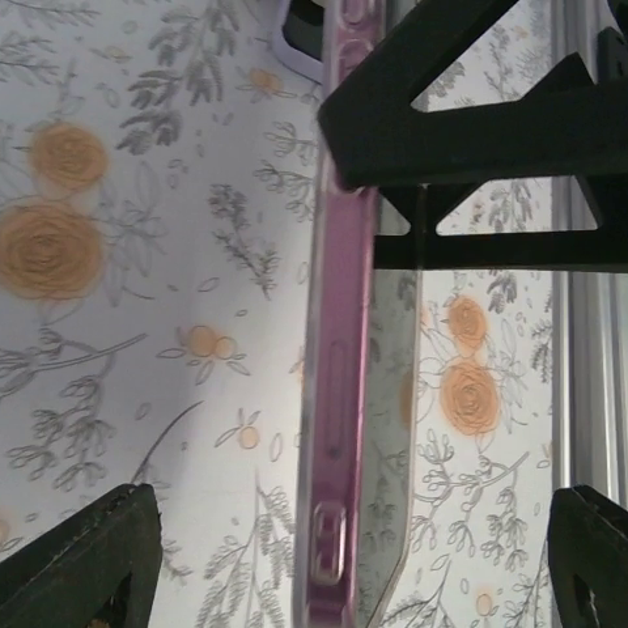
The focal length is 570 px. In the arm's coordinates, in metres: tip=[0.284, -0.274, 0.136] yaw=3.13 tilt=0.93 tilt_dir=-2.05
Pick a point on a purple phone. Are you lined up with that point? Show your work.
Purple phone: pixel (334, 332)
Going straight down, the gripper lands at: (357, 517)
Gap right in the image ≈ -0.009 m
Gap up in the image ≈ 0.029 m
Image right, in the arm's axes = (cos(yaw), sin(yaw)) = (cos(3.13), sin(3.13)) = (-1.000, 0.012)
Image up, in the arm's axes = (-sin(yaw), cos(yaw)) = (-0.012, -1.000)
Move = gap right × image right + gap up × image up = -0.009 × (-1.000, 0.012) + 0.029 × (-0.012, -1.000) = (0.009, -0.029) m
New position = tip + move = (0.284, -0.274) + (0.009, -0.029) = (0.293, -0.303) m
Length of the move = √(0.009² + (-0.029)²) = 0.030 m
Lined up (within 0.02 m)? 0.030 ≥ 0.02, so no
